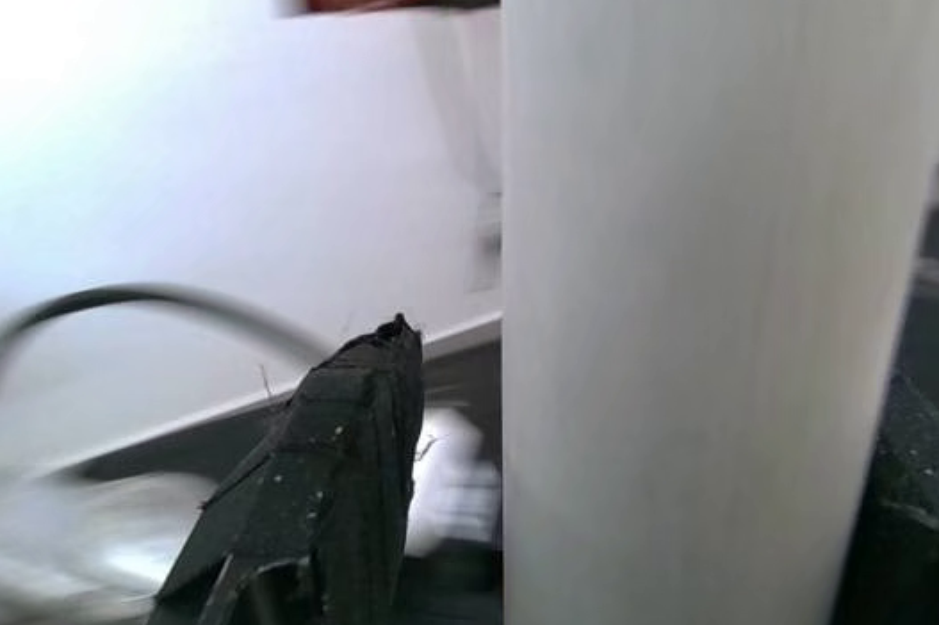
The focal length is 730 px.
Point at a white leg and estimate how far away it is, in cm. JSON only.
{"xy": [717, 278], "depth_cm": 5.4}
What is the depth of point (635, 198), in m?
0.06
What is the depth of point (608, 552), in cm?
6.5
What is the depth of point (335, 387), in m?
0.08
